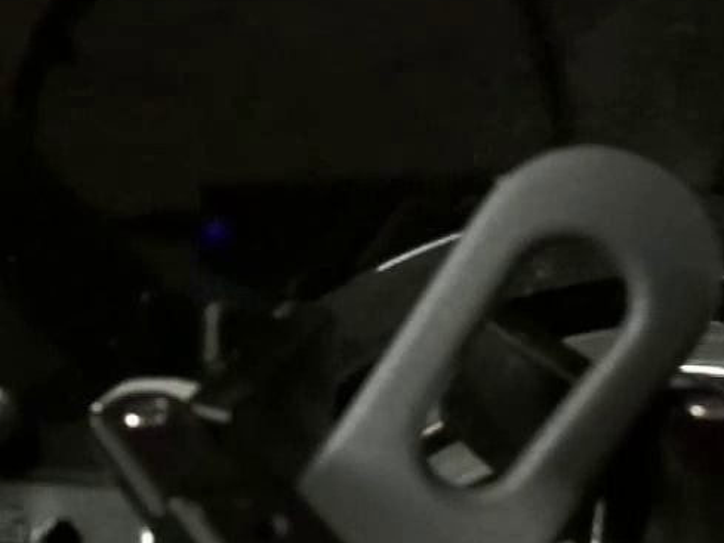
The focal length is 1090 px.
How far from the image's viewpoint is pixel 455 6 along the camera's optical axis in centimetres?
21.0

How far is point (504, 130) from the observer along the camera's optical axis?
212mm

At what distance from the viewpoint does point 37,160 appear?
20.8 cm

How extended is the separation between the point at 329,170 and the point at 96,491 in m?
0.115

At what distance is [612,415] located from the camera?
131 millimetres

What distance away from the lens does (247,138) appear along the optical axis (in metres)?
0.210

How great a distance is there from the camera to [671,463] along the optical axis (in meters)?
0.115

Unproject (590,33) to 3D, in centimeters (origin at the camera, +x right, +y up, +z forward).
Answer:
(4.2, 4.5, 21.1)

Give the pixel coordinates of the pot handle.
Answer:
[427, 523]

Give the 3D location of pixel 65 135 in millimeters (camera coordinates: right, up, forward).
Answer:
(-58, 27, 208)

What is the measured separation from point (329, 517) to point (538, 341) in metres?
0.057

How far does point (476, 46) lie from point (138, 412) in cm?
11.8

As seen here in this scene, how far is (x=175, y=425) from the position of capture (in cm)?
11.8

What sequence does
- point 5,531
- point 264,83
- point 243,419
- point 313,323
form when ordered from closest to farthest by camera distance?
point 5,531 → point 243,419 → point 313,323 → point 264,83

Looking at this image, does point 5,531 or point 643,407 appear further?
point 643,407

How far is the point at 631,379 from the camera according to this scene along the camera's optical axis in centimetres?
13.6

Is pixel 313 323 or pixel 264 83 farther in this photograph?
pixel 264 83

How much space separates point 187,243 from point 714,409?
0.110m
